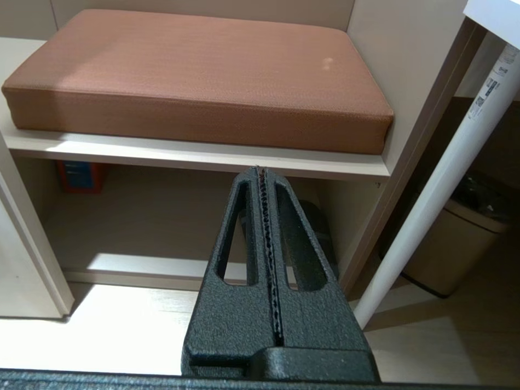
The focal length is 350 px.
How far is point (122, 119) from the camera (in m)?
0.622
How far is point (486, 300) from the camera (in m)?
0.946
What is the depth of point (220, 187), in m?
1.054
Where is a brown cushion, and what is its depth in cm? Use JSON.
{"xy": [137, 74], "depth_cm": 62.8}
